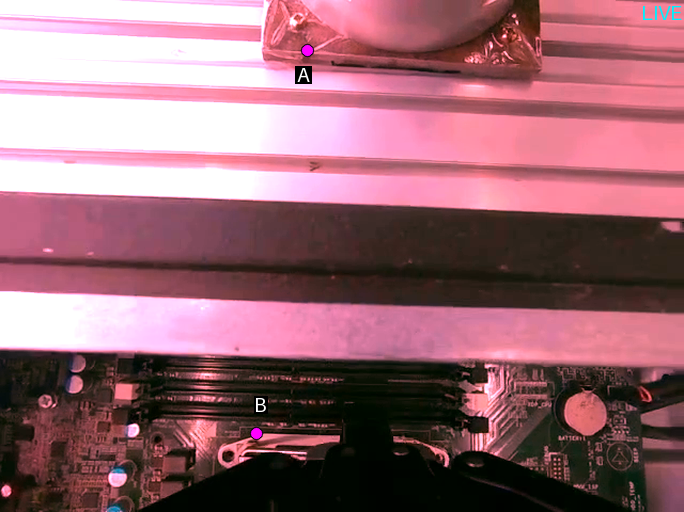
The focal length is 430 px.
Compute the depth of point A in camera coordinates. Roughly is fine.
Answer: 23 cm
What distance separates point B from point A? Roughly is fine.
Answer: 20 cm
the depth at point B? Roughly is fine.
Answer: 19 cm
